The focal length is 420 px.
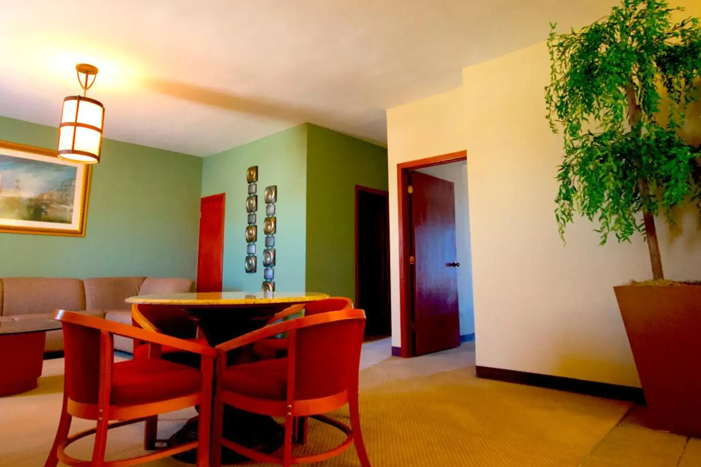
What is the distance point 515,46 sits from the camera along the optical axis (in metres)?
3.51

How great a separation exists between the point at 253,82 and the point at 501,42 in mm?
2331

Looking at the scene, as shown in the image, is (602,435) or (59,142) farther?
(59,142)

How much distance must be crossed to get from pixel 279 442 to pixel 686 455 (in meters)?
1.92

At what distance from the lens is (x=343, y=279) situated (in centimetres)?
559

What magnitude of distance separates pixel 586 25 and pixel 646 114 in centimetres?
119

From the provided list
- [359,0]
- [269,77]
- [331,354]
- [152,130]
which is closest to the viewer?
[331,354]

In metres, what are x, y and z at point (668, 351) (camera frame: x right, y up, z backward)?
(1.69, -0.62, -2.35)

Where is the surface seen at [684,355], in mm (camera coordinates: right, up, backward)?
(1743, -633, -2313)

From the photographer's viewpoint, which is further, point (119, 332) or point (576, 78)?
point (576, 78)

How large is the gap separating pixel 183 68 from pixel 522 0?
2920 millimetres

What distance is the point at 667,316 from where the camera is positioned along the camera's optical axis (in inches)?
92.2

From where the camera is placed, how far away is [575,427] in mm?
2449

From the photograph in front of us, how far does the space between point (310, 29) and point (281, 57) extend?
517 millimetres

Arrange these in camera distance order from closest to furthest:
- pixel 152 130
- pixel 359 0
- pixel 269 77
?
pixel 359 0 < pixel 269 77 < pixel 152 130

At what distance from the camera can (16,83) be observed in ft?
13.3

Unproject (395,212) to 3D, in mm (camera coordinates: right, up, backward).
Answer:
(492, 248, -4705)

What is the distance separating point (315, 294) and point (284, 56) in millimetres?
2269

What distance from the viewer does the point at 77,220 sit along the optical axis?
5.44m

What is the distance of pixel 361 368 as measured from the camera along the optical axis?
4051 mm

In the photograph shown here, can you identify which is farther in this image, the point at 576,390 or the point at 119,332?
the point at 576,390

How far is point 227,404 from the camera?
200cm

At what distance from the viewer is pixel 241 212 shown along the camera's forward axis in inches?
237
